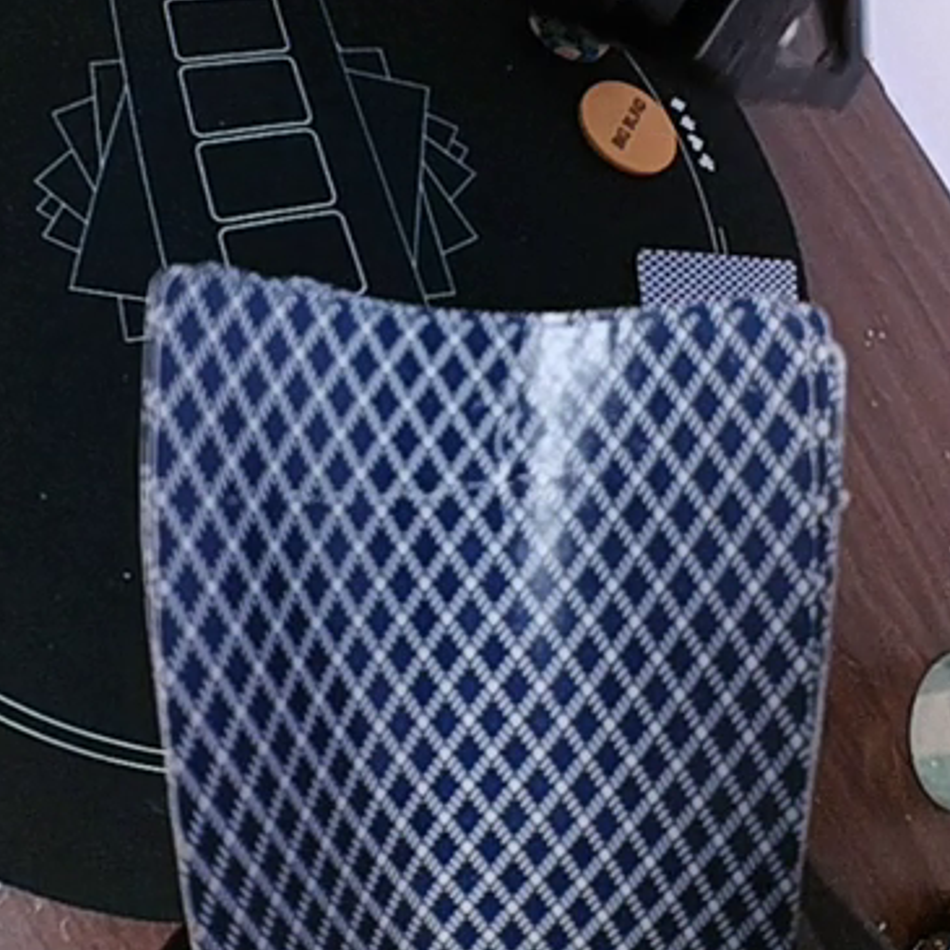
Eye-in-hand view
* **the orange disc est. width (cm):** 4.7
* **the orange disc range from camera (cm):** 37.7
